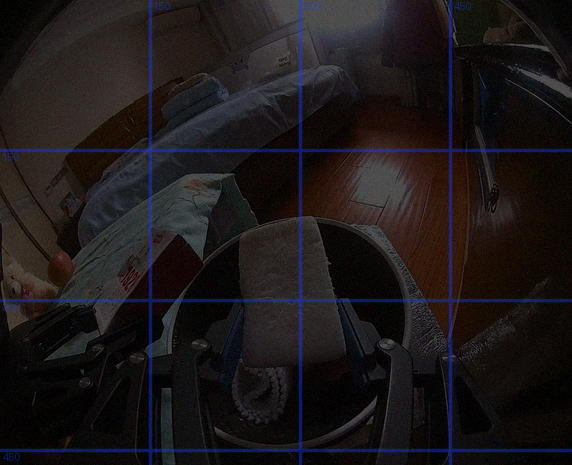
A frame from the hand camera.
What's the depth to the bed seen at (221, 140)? ~70.2 cm.
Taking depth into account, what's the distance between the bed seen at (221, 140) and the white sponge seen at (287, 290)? ~76.0 cm.
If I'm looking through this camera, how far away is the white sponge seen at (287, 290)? ~10.4 cm.
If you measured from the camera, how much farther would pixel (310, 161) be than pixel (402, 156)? ~19.8 cm.
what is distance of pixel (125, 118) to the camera ~166.4 cm.
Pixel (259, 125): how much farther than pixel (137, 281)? ~69.7 cm.
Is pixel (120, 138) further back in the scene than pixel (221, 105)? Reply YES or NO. YES.
